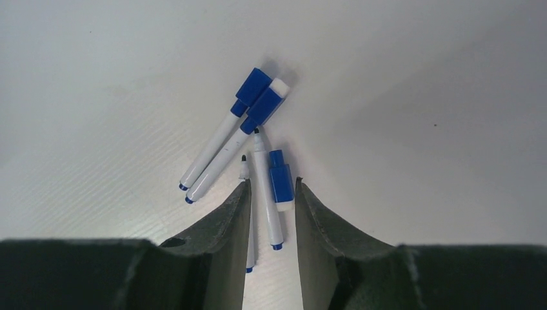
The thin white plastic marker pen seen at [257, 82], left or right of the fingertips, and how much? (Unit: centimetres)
Something like 1.0 cm to the left.
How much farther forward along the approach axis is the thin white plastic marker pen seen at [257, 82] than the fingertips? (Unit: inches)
About 2.7 in.
